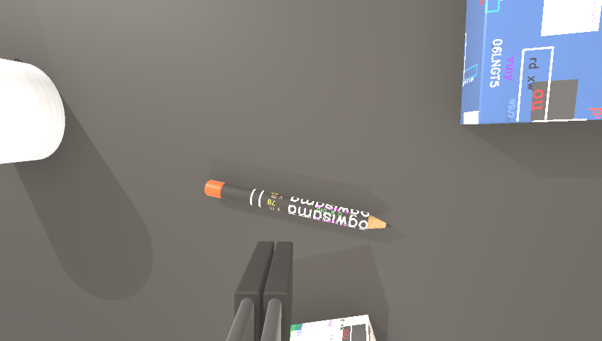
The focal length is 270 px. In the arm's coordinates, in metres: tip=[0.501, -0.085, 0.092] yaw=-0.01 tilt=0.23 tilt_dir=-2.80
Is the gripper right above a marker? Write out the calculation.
Marker: at (294, 205)
Where the gripper would land: (310, 211)
Error right in the picture ≈ -0.012 m
Error up in the picture ≈ 0.003 m
Picture right, in the arm's axes = (cos(yaw), sin(yaw)) = (cos(-0.01), sin(-0.01)) = (1.000, -0.010)
Picture up, in the arm's axes = (-sin(yaw), cos(yaw)) = (0.010, 1.000)
Move = error right × picture right + error up × picture up = -0.012 × (1.000, -0.010) + 0.003 × (0.010, 1.000) = (-0.012, 0.003) m
New position = tip + move = (0.501, -0.085) + (-0.012, 0.003) = (0.489, -0.082) m
Length of the move = √((-0.012)² + 0.003²) = 0.012 m
Lined up (within 0.02 m)? 0.012 < 0.02, so yes
